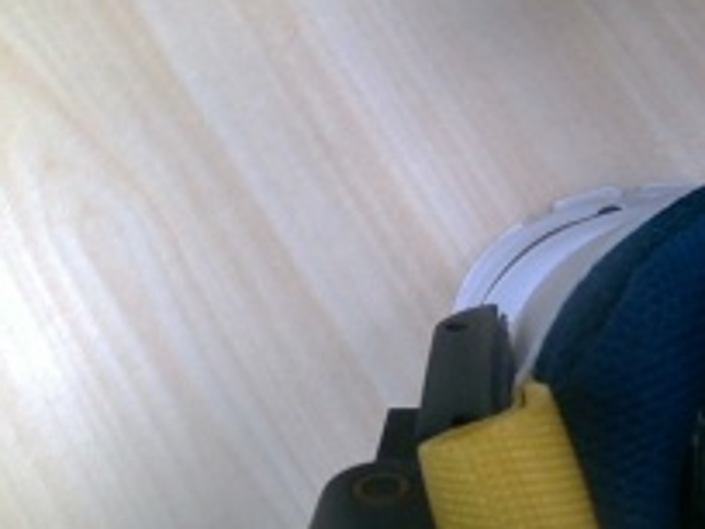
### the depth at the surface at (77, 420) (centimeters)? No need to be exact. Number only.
18

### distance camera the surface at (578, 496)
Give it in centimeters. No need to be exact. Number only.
7

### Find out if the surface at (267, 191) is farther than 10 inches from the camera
no

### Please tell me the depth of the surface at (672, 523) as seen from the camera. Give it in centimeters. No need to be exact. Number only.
7

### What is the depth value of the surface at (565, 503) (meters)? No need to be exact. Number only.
0.07

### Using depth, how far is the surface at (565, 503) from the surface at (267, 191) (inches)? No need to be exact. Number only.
5

